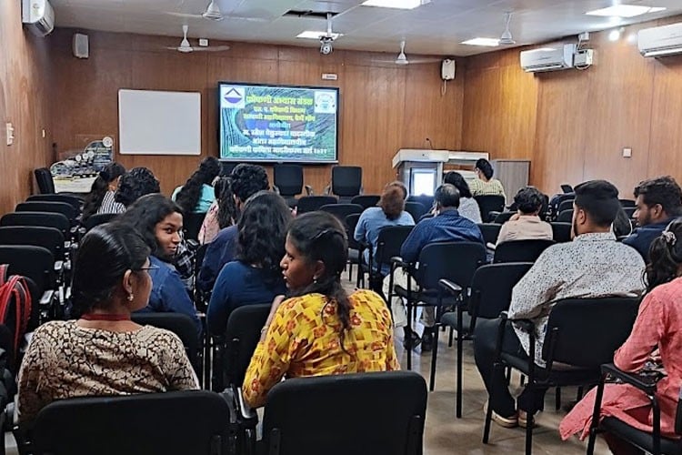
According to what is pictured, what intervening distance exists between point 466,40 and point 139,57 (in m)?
5.39

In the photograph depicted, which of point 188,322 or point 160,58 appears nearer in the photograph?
point 188,322

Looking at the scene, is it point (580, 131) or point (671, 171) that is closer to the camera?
point (671, 171)

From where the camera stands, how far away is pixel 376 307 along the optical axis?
2.01 metres

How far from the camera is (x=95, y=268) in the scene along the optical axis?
1718mm

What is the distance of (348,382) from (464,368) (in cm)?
278

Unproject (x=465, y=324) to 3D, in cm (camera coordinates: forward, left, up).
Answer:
(368, -69, -54)

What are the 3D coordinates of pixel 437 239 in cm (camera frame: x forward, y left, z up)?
(438, -64, -8)

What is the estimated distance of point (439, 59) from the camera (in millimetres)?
12781

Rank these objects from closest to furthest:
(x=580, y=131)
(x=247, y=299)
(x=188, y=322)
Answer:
(x=188, y=322), (x=247, y=299), (x=580, y=131)

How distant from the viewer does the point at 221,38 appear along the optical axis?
36.6ft

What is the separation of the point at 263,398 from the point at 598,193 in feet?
5.81

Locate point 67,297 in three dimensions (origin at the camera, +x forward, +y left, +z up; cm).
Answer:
(362, 150, -38)

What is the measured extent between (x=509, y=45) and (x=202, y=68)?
520 cm

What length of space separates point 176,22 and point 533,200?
6.76 metres

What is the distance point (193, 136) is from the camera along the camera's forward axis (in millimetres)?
11203

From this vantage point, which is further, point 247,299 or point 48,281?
point 48,281

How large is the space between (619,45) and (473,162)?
3.27 m

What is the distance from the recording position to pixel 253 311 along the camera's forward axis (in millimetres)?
2396

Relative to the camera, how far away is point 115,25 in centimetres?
1002

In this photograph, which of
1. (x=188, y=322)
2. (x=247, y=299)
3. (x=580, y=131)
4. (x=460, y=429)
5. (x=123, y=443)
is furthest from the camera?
(x=580, y=131)

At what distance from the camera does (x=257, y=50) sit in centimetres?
1152

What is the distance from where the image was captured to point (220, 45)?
37.0 feet
